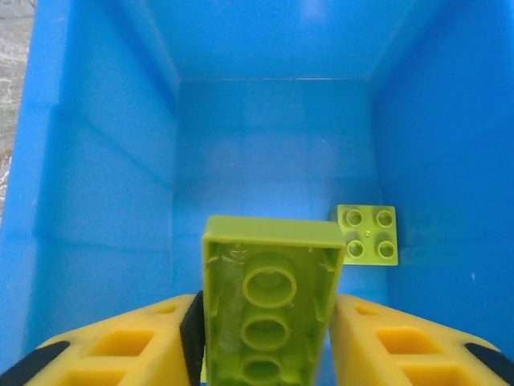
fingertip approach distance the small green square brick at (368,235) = 7 centimeters.
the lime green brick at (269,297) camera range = 8 centimeters.
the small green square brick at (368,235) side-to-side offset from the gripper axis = Right 5 centimeters.
